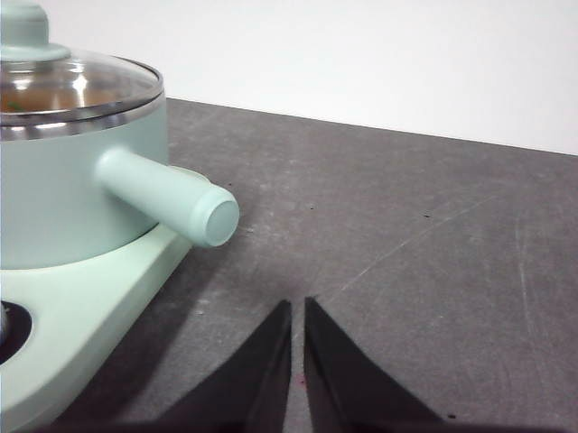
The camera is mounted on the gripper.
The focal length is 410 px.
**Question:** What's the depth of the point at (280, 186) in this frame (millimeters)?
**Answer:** ~486 mm

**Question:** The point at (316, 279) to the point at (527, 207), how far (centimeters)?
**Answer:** ~30.7 cm

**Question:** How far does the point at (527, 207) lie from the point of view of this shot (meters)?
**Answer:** ~0.491 m

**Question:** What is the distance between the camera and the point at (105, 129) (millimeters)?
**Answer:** ~224 mm

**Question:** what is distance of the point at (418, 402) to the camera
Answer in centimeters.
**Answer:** ~7.1 cm

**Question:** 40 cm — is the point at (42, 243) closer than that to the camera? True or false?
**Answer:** true

